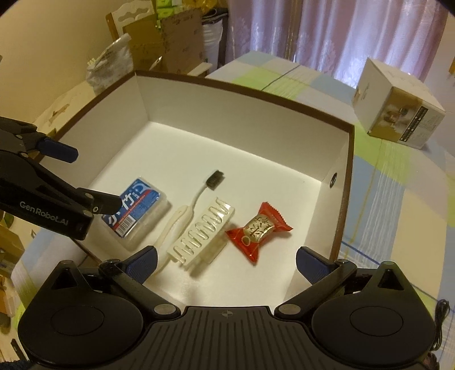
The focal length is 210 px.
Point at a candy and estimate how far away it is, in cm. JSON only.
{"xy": [258, 229], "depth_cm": 24.2}
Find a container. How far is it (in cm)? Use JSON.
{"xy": [242, 114], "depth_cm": 27.6}
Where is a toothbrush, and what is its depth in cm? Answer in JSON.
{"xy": [188, 216], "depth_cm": 27.2}
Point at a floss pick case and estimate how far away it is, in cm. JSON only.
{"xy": [136, 212], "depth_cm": 25.0}
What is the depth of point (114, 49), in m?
0.72
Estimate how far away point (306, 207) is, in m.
0.29
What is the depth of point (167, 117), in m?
0.35
